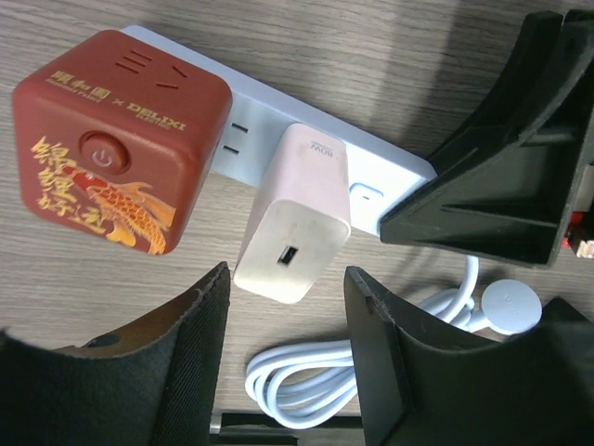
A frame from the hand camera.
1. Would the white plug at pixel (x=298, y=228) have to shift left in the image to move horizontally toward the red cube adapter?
yes
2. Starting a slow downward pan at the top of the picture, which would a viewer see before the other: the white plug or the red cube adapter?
the red cube adapter
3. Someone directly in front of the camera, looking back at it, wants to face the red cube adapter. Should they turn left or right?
right
